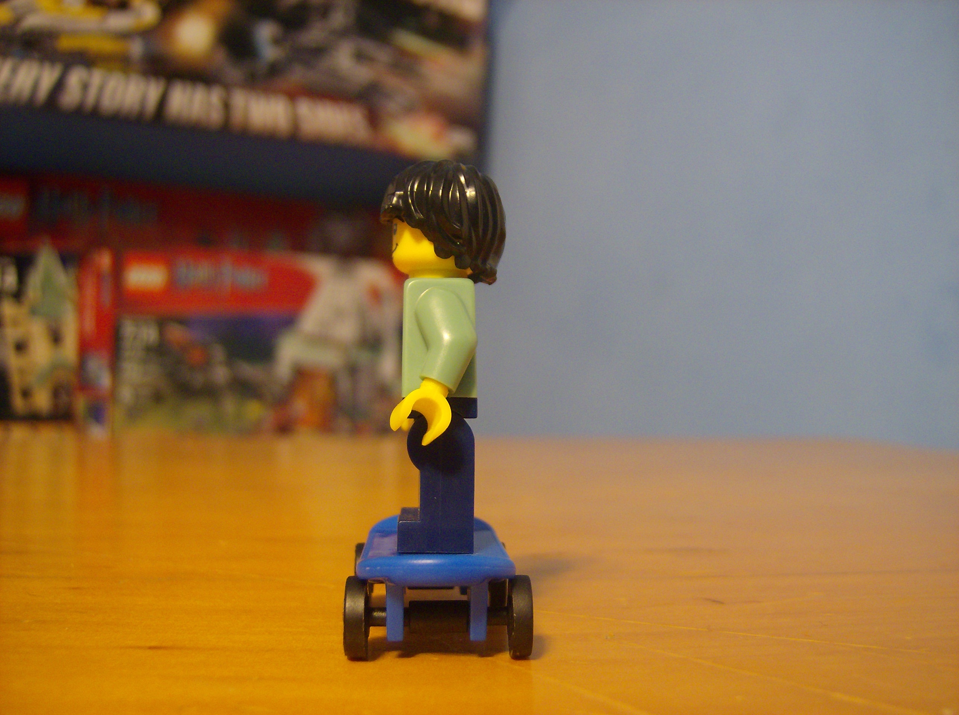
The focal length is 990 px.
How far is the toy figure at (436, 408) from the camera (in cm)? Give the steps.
Endpoints: (442, 159), (442, 631)
True size ≈ 5.3 cm
Size in the image = 631 - 159 = 472 px
Depth = focal length * true size / size in the image = 990 * 5.3 / 472 = 11.1 cm
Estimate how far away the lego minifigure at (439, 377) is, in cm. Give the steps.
Endpoints: (439, 160), (439, 633)
True size ≈ 5.3 cm
Size in the image = 633 - 160 = 473 px
Depth = focal length * true size / size in the image = 990 * 5.3 / 473 = 11.1 cm
